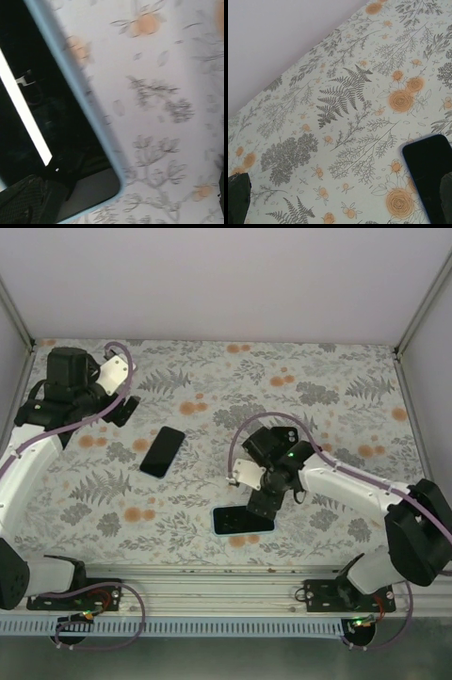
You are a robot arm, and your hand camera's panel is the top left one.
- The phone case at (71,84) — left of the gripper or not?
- yes
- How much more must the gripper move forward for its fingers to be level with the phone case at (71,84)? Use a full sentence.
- Moving straight along its axis, the tool tip reaches the level of the phone case at (71,84) after 54 mm.
